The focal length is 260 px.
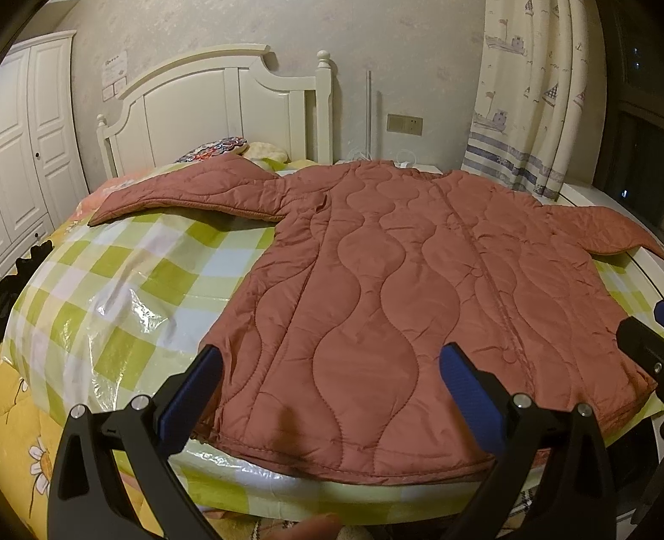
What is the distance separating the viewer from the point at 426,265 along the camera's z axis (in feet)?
0.915

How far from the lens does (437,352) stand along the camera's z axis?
193mm

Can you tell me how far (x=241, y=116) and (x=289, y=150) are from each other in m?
0.303

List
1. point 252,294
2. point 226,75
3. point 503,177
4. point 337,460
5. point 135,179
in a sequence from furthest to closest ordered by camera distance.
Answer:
point 135,179 > point 226,75 > point 503,177 > point 252,294 > point 337,460

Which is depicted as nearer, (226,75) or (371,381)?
(371,381)

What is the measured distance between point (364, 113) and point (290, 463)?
4.222 feet

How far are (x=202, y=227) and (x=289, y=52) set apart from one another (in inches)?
43.29

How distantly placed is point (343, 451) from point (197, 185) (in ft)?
1.297

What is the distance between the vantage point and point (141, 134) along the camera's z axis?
3.559 ft

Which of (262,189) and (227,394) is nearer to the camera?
(227,394)

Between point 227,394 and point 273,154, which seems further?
point 273,154

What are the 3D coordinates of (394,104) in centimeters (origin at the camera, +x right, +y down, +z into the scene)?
(29.2, -77.6, 103.8)

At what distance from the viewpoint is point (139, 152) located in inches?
45.48

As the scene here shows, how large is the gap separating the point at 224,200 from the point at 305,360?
0.267m

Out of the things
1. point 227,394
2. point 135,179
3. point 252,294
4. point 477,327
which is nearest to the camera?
point 227,394

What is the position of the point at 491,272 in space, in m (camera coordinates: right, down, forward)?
(0.184, 0.002, 0.264)

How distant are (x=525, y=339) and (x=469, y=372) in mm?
159

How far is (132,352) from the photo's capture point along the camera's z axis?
0.194 m

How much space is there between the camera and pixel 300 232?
336 mm

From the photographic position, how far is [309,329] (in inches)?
8.70

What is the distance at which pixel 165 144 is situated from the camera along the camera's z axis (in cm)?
113.9

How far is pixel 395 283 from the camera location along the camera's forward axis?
26.1 centimetres

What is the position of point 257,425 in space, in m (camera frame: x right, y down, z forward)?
(-0.050, 0.106, 0.151)
